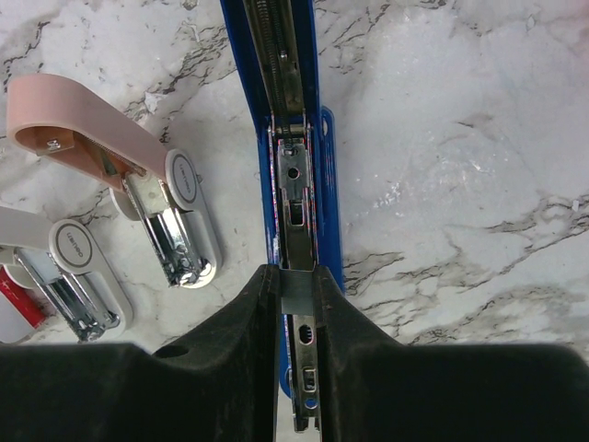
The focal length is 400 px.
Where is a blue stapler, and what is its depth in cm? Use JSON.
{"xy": [270, 23], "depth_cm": 10.4}
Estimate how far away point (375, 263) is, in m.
0.190
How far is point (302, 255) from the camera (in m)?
0.153
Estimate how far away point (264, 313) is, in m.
0.098
